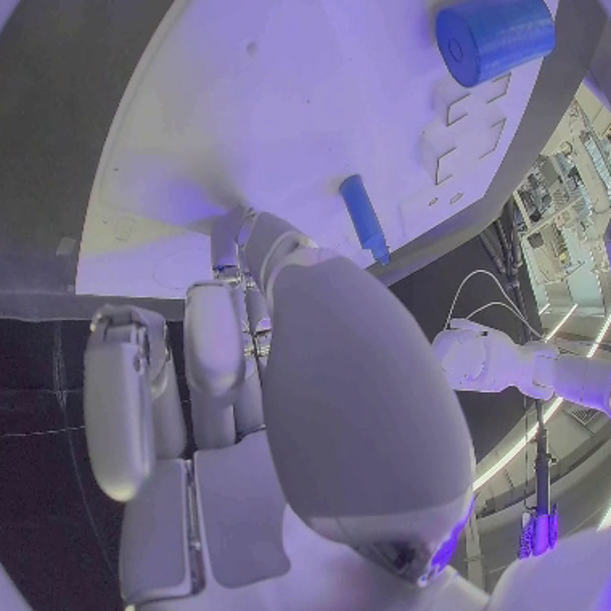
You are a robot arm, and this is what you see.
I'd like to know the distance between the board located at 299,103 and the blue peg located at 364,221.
0.067 metres
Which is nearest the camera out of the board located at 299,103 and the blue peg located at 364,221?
the board
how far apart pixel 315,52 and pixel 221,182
0.078 metres
